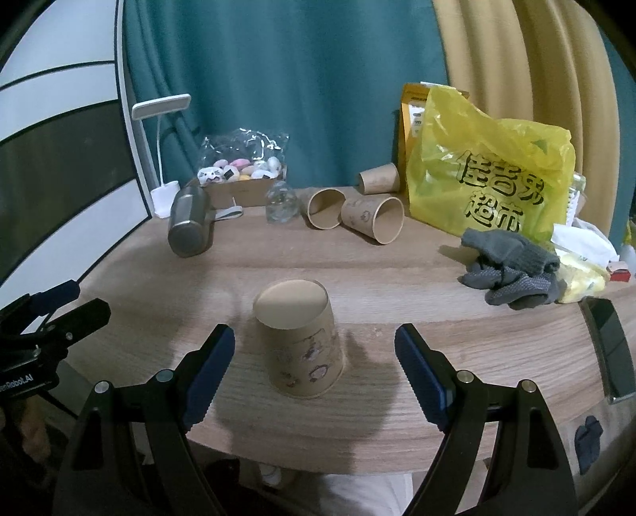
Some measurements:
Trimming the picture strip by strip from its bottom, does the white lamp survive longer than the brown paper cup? yes
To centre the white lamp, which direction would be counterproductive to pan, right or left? right
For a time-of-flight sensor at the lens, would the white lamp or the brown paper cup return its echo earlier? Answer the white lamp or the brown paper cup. the brown paper cup
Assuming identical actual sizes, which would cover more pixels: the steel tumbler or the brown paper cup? the brown paper cup
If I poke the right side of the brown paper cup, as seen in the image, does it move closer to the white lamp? yes
